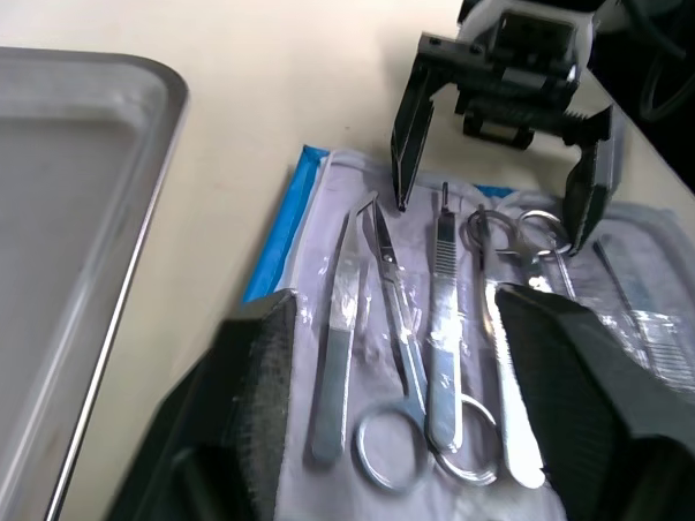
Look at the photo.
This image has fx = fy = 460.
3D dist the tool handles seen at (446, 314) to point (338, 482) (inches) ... 2.7
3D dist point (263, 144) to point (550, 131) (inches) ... 5.7
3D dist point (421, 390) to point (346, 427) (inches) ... 1.0
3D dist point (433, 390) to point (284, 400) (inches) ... 2.9
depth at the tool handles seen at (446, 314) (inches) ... 6.4
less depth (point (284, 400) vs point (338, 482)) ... point (284, 400)
